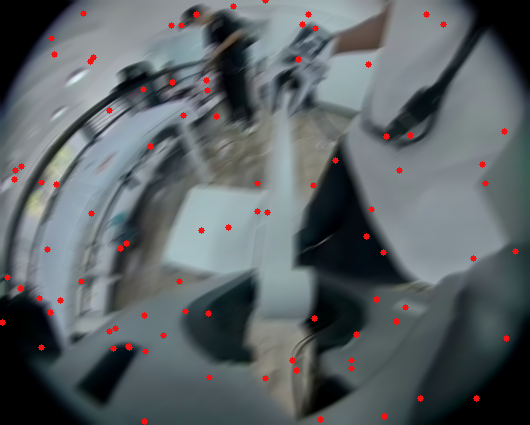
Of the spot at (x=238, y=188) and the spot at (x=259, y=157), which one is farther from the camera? The farther one is the spot at (x=259, y=157).
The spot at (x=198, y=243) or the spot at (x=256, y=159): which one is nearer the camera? I'd say the spot at (x=198, y=243).
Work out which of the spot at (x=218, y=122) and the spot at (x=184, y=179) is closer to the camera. The spot at (x=184, y=179) is closer.
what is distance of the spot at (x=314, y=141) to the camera I'd say 1.62 m.
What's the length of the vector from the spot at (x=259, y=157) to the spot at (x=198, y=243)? It's about 1.19 m.
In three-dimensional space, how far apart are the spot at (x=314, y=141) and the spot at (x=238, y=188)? Around 1.32 m, point to point.
